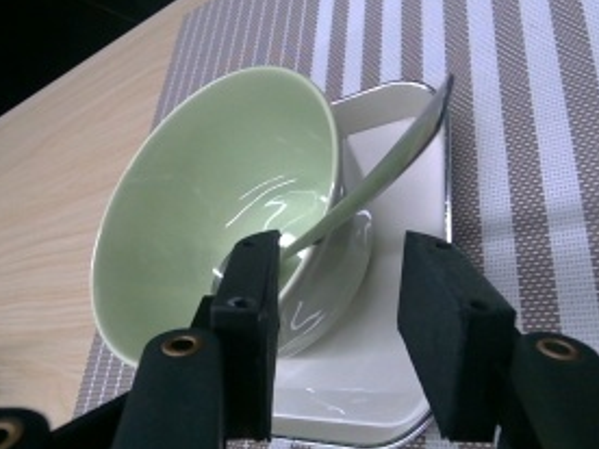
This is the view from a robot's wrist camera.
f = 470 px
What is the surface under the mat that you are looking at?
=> It is a light wood-grain tabletop.
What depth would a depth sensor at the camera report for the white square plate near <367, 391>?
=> Around 17.7 centimeters.
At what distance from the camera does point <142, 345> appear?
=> About 17.3 centimeters from the camera.
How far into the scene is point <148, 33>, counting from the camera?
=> Roughly 45.4 centimeters.
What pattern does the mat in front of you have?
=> Grey and white stripes
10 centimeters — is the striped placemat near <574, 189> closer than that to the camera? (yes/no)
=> No
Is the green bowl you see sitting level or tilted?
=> Tilted on its side
